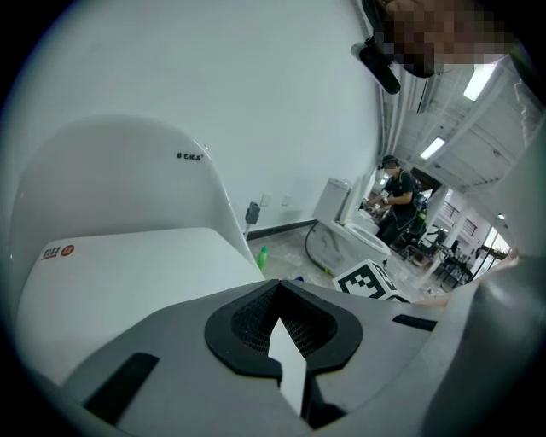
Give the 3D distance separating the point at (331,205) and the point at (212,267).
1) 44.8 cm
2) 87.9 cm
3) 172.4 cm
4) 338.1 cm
2) 87.9 cm
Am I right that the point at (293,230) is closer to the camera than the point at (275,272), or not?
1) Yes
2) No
2) No
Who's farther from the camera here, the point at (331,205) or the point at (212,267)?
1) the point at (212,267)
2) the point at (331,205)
2) the point at (331,205)
